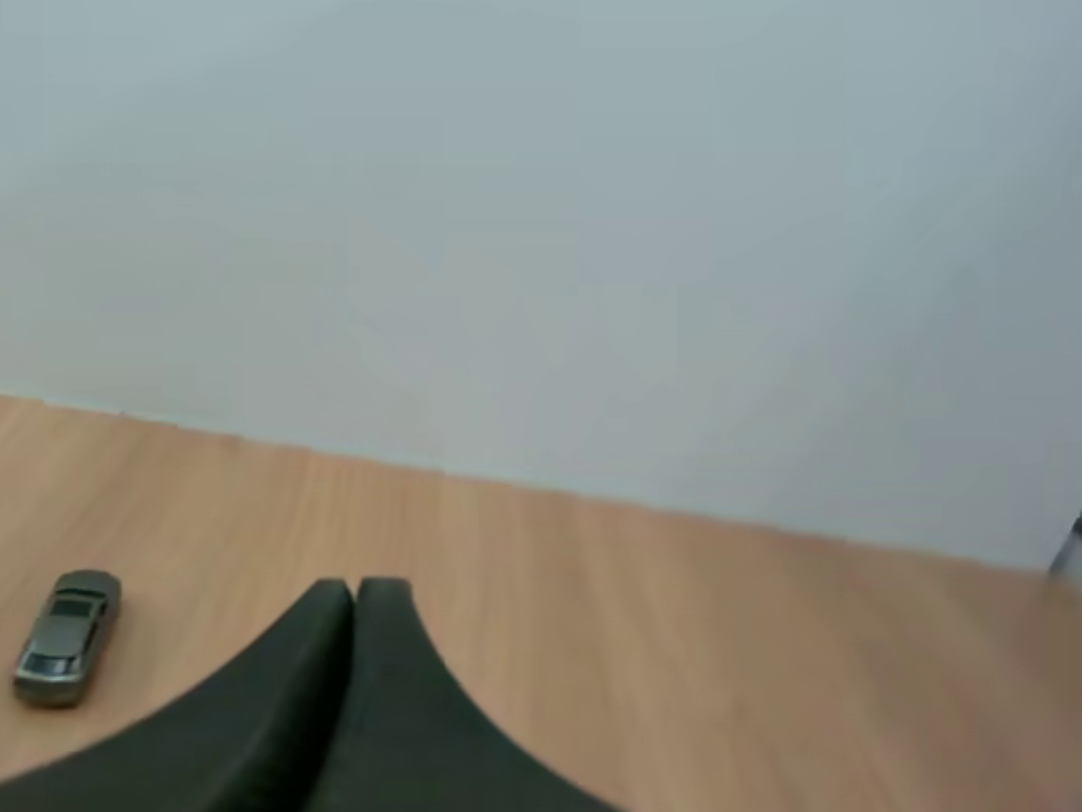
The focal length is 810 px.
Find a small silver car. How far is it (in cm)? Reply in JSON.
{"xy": [80, 612], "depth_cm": 31.0}
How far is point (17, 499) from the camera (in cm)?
40.3
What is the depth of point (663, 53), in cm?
40.6
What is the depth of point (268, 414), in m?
0.496
